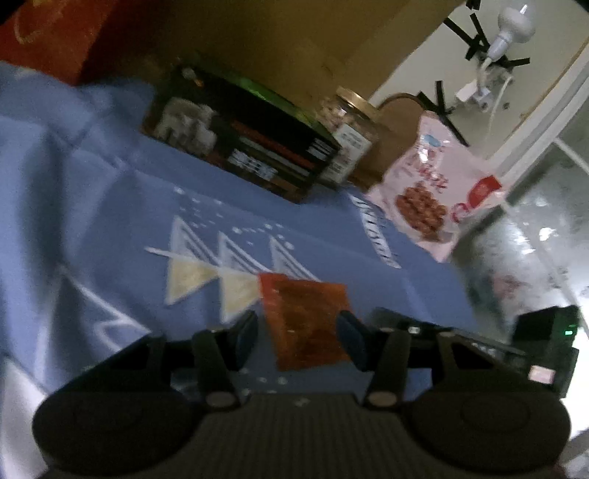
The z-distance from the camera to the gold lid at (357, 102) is 35.4 cm.
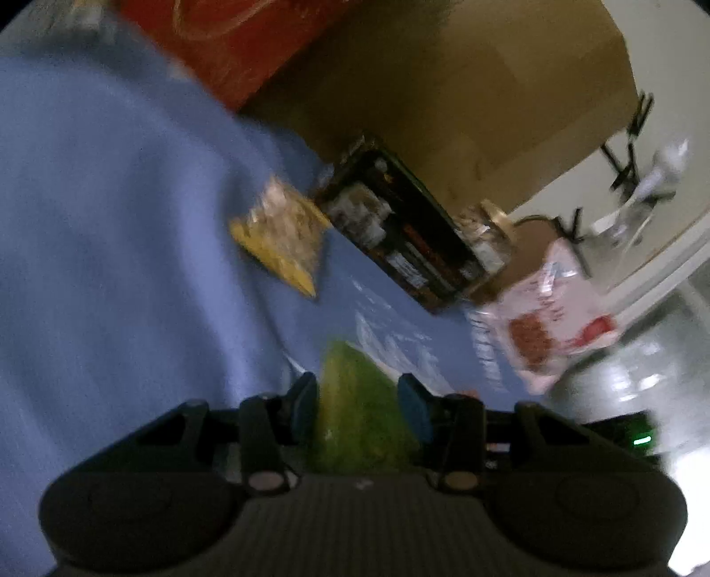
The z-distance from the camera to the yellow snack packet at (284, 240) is 19.0 cm.
